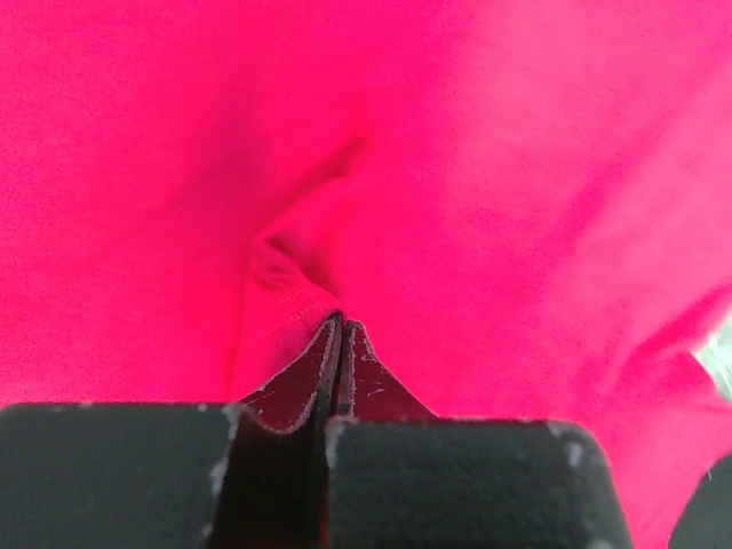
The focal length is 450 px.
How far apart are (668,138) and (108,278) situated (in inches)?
9.11

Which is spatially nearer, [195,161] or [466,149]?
[195,161]

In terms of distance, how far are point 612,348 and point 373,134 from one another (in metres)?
0.166

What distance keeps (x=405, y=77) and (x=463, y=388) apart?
5.30 inches

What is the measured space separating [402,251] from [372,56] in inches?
2.68

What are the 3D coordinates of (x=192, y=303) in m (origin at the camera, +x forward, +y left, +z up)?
(0.152, 0.059, -0.009)

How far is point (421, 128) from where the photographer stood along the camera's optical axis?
157mm

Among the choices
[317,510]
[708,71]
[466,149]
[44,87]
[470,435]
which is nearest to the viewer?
[470,435]

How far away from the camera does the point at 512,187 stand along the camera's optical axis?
177mm

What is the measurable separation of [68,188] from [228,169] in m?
0.046

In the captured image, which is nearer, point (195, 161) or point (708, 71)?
point (195, 161)

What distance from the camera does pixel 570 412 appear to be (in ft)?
0.756

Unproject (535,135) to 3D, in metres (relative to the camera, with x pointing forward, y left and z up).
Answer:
(0.173, -0.067, 0.055)

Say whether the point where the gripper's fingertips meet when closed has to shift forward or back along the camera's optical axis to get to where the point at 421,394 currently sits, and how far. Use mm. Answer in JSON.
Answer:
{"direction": "forward", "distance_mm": 49}

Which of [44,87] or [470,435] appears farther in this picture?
[44,87]

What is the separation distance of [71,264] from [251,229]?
5.6cm

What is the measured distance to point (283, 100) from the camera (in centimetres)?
14.0

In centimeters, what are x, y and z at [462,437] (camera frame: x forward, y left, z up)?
(3.2, -0.7, -1.2)

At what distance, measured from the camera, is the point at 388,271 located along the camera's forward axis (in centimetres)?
17.1

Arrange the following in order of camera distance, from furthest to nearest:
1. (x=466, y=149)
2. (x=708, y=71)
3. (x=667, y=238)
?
1. (x=667, y=238)
2. (x=708, y=71)
3. (x=466, y=149)

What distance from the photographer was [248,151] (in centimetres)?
14.2

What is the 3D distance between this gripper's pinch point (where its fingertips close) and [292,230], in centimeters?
3.9

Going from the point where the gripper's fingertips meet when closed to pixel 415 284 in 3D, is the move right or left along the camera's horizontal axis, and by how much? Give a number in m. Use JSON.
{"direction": "right", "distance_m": 0.026}

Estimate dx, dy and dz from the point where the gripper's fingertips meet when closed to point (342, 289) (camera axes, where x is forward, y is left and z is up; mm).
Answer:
(16, 2, 13)

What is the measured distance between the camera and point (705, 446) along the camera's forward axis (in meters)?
0.283

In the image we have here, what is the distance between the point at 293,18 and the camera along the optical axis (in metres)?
0.133

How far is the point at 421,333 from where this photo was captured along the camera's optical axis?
0.615 ft
